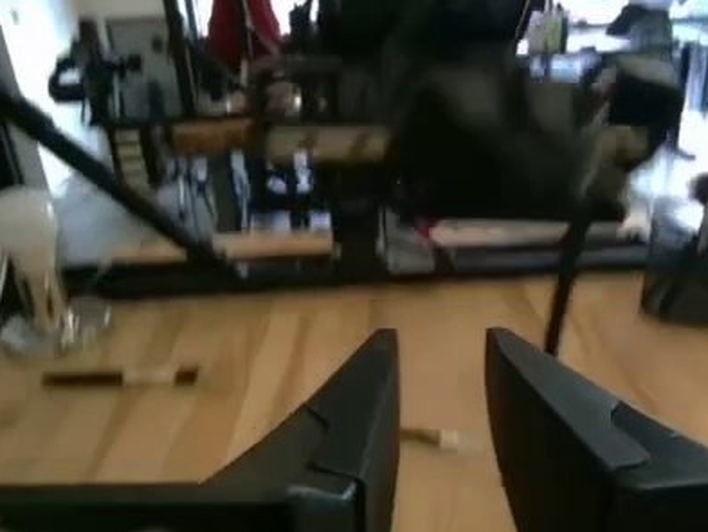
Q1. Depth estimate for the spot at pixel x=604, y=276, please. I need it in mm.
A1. 624 millimetres

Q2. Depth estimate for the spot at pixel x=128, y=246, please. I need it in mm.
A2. 774 millimetres

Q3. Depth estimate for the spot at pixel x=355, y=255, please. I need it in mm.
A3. 643 millimetres

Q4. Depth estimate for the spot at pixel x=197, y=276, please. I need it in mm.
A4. 670 millimetres

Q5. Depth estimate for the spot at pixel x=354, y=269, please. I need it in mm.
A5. 648 millimetres

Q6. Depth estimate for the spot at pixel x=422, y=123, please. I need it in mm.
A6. 199 millimetres

